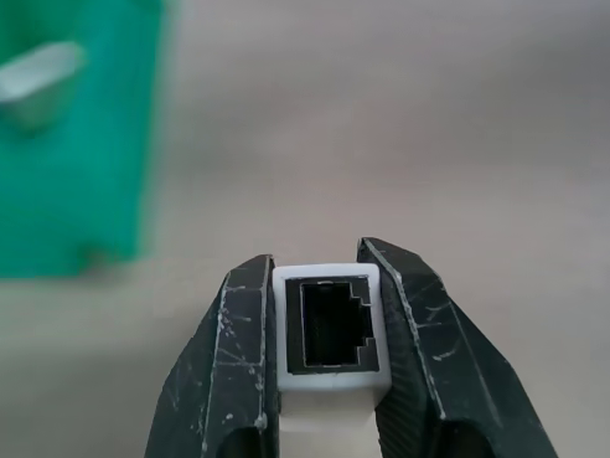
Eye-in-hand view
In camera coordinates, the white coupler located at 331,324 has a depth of 3.3 inches.
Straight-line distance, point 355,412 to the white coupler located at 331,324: 0.6 inches.
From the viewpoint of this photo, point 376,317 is 3.1 inches away.
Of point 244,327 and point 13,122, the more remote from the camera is point 13,122.
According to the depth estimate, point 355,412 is 3.2 inches from the camera.
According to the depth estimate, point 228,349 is 2.6 inches from the camera.
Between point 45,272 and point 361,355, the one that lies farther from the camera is point 45,272.
